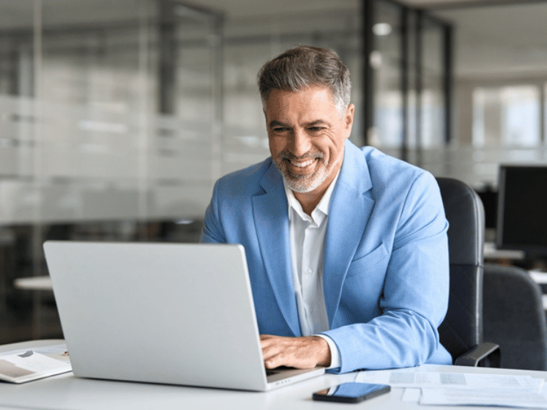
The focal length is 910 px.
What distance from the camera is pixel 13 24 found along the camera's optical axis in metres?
4.50

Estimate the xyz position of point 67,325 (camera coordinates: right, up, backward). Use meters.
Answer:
(-0.35, -0.20, -1.51)

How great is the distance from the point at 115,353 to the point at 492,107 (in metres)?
7.36

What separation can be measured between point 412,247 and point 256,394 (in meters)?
0.65

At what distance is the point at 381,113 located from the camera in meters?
8.48

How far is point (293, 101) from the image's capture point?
6.37 feet

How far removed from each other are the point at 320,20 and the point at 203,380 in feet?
20.8

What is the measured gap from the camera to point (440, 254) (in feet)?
6.54

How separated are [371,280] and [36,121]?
3.09 meters

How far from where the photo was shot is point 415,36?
8934 millimetres

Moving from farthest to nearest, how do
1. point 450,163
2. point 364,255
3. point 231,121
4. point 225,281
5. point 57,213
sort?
point 450,163 → point 231,121 → point 57,213 → point 364,255 → point 225,281

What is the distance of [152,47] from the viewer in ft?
18.0

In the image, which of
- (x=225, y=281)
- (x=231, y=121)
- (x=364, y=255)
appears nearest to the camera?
(x=225, y=281)

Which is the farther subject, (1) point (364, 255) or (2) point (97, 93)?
(2) point (97, 93)

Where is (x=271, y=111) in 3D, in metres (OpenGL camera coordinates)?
(0.00, 0.20, -1.98)

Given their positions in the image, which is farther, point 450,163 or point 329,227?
point 450,163

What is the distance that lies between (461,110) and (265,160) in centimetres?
666

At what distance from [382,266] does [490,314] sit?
1.11 metres

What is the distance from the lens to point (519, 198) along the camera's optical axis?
392 cm

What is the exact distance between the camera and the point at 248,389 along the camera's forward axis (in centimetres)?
143

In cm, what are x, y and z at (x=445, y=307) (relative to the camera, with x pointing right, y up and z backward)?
(37, -22, -197)

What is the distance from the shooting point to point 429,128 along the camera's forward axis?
8843 mm
